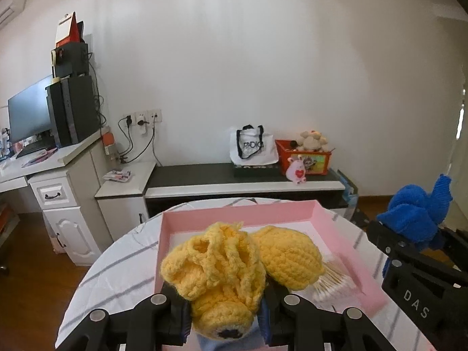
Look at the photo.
Would you mind estimating how wide the white bag is, in centimeters? Just the number. 28.6
Compare the depth of the pink tray and the white bag; which is closer to the camera? pink tray
Report the point-to-point distance between the pink tray at x=180, y=225 and the yellow crocheted toy at x=217, y=271. In centimeters, please. Just the number. 35.3
